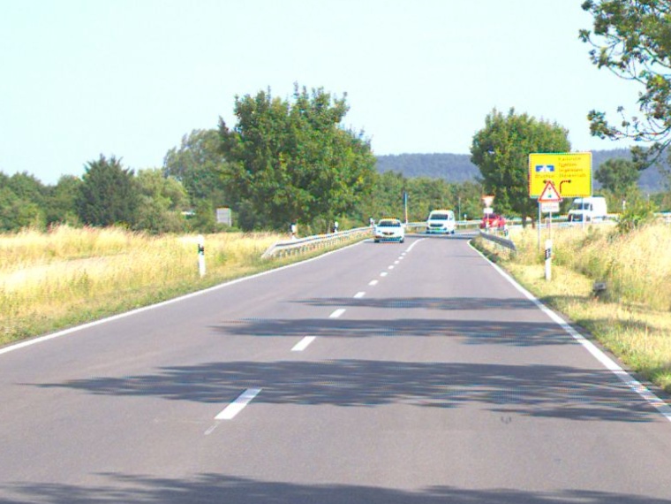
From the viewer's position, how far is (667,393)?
84.2 feet

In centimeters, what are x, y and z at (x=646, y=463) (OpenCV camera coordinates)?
(191, 129, 1847)

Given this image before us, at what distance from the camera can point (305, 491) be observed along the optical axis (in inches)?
656

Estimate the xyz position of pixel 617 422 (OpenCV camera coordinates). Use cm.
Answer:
(206, 124, 2209)

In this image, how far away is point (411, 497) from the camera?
16.3 meters

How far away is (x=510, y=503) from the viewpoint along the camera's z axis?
52.4ft

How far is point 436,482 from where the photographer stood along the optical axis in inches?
677

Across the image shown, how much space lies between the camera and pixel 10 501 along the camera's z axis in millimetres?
16079

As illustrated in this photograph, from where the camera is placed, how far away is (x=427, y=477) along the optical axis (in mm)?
17564

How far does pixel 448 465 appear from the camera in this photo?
59.7 ft

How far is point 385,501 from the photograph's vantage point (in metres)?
16.1
